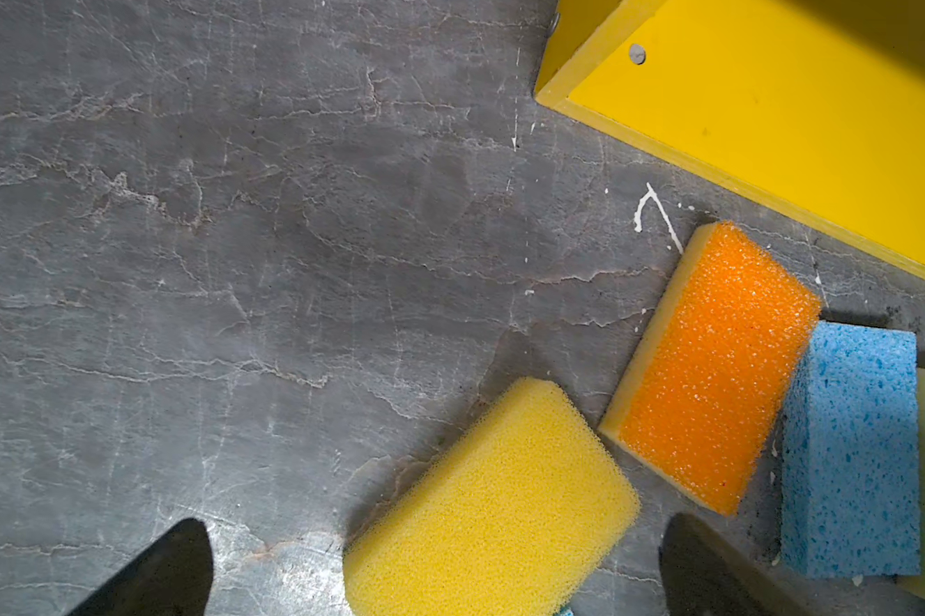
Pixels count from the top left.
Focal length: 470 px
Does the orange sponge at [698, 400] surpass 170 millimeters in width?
No.
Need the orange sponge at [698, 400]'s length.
115 millimeters.
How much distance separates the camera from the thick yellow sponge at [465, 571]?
181 millimeters.
